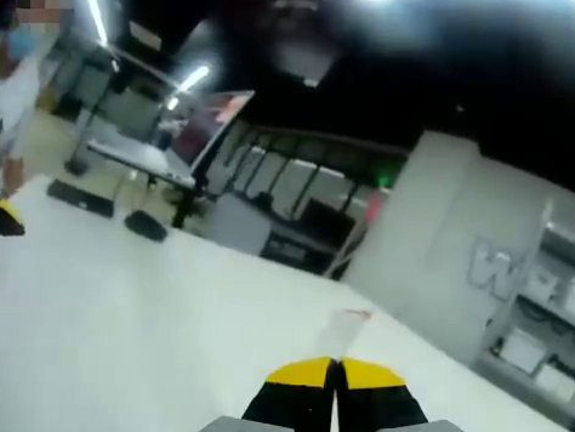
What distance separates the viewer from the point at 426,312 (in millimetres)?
2236

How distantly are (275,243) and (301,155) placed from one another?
265.0 centimetres

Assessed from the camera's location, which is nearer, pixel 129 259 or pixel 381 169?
pixel 129 259

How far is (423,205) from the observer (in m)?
2.547

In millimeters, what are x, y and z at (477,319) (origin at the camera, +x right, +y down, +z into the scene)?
(1842, 1005, 1863)

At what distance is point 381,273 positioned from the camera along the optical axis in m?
2.606

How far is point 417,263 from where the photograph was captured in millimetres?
2384

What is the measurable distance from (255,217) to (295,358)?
1965mm

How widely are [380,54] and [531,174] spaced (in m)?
2.195

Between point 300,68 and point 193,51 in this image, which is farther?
point 193,51

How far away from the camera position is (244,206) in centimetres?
236.0

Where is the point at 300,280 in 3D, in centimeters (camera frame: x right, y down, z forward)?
(3.8, 20.3, 78.6)

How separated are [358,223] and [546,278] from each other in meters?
2.125

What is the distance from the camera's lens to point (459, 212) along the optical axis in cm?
236.6

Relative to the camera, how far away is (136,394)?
0.149 metres

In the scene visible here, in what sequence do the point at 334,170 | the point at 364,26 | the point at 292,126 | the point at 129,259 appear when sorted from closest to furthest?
the point at 129,259
the point at 364,26
the point at 334,170
the point at 292,126

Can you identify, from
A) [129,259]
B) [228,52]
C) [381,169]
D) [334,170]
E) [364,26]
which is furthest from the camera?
[334,170]

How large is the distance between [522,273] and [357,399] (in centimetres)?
212.6

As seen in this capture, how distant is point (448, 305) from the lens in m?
2.118

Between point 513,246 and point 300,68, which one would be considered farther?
point 513,246

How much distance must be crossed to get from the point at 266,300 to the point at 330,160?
3.875 metres

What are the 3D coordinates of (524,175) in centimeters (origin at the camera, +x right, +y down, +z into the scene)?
(261.7, -55.1, 194.8)

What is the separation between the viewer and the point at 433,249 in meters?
2.425
